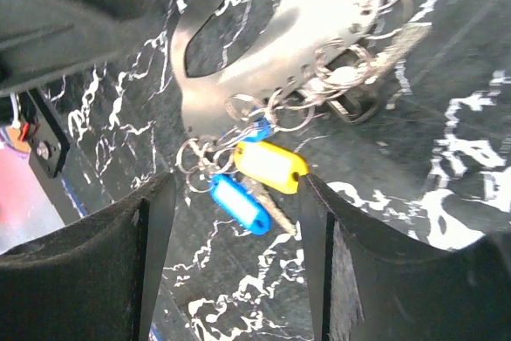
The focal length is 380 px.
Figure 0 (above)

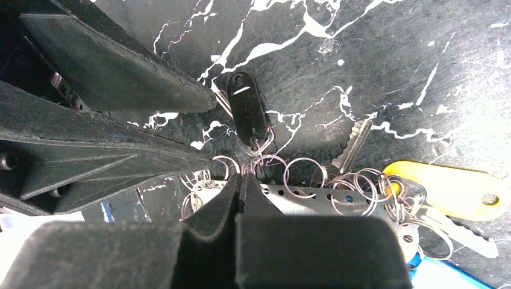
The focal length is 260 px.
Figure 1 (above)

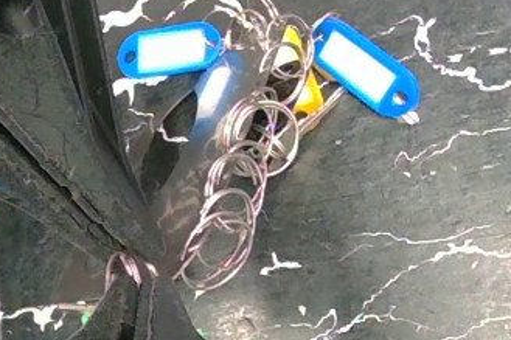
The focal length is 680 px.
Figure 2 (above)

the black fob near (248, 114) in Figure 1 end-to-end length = 4 centimetres.
